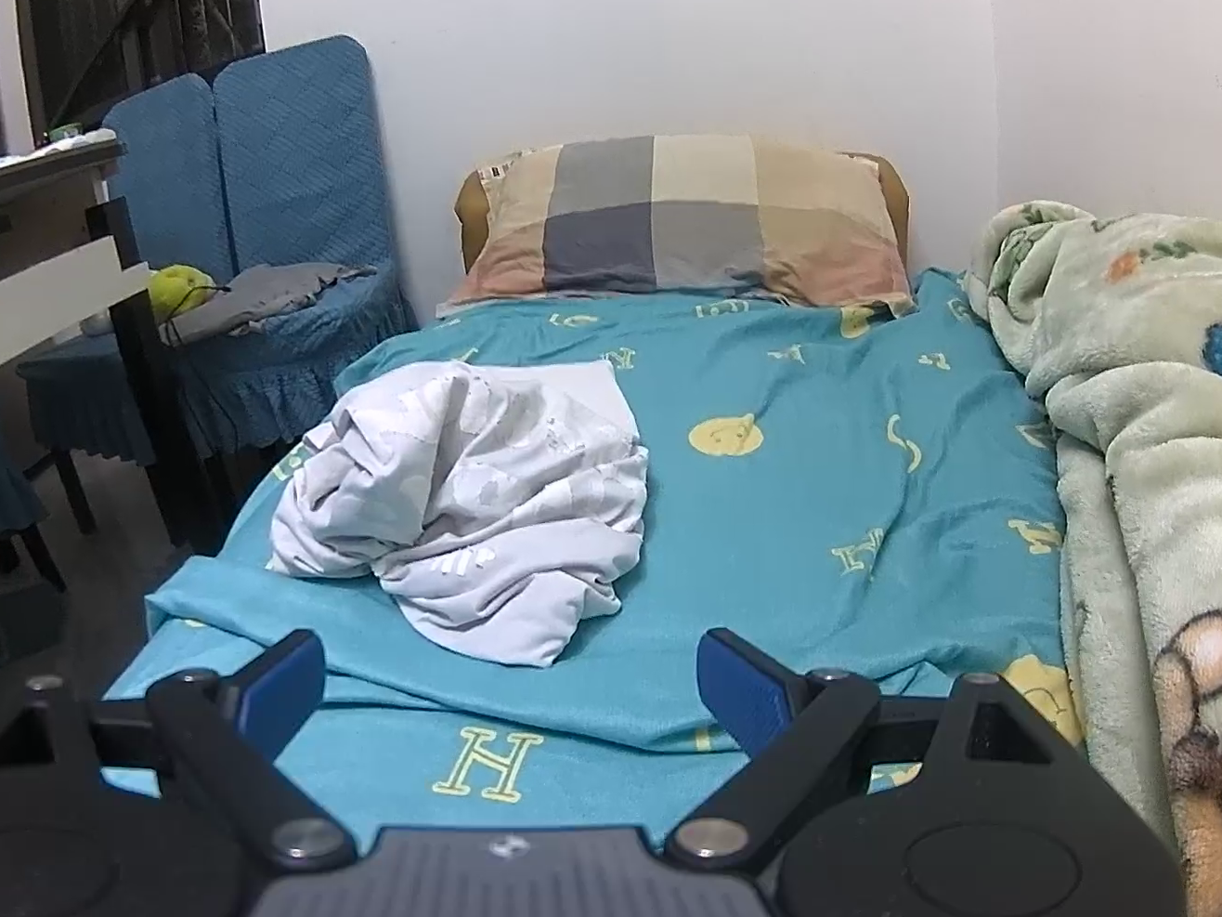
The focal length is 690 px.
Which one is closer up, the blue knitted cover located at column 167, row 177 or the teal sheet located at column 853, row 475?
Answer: teal sheet
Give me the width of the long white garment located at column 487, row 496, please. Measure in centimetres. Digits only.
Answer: 18.0
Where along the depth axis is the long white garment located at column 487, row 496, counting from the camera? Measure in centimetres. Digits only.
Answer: 42.7
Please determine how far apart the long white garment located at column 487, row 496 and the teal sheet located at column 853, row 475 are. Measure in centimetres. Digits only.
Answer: 30.7
